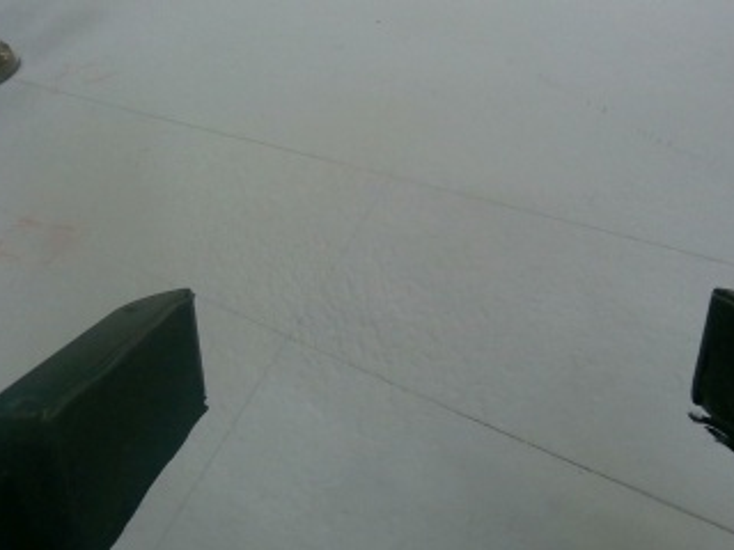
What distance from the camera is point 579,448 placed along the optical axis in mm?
162

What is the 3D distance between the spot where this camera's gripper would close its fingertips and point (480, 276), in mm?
98

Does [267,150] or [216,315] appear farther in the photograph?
[267,150]

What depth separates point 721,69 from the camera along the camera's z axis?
0.766ft

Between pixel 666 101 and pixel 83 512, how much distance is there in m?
0.270

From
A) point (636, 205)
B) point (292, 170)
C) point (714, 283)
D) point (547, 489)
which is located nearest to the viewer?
point (547, 489)

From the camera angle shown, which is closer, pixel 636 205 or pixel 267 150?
pixel 636 205

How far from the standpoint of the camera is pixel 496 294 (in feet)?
0.652

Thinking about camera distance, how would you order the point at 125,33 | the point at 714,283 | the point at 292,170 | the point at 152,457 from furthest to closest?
the point at 125,33, the point at 292,170, the point at 714,283, the point at 152,457

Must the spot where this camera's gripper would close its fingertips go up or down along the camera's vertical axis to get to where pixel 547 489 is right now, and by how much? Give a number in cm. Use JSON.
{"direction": "down", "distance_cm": 6.4}

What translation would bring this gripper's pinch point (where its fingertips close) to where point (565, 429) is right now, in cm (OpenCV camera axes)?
(5.2, 4.7, 5.5)

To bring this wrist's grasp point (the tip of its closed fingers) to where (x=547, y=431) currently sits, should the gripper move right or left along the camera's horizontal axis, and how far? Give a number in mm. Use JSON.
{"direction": "right", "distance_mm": 46}

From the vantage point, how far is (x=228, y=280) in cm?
23.4

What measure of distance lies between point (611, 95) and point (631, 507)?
191 mm

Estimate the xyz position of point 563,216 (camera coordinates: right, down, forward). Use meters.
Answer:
(0.085, -0.025, 0.210)

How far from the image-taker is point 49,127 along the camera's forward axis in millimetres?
338

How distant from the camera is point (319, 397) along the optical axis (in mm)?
194

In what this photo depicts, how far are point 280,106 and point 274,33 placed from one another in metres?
0.079

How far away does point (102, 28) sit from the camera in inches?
15.57

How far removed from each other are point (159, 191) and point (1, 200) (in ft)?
0.349

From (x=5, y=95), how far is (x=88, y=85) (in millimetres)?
68

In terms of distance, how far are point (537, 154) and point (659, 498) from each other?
15.2 centimetres

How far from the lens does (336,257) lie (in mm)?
227

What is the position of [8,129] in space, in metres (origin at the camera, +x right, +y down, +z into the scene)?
(-0.239, -0.097, 0.347)

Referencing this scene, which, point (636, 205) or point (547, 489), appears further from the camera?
point (636, 205)

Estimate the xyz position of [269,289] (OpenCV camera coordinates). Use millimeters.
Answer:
(-43, 7, 226)

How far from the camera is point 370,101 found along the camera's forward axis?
0.910 ft
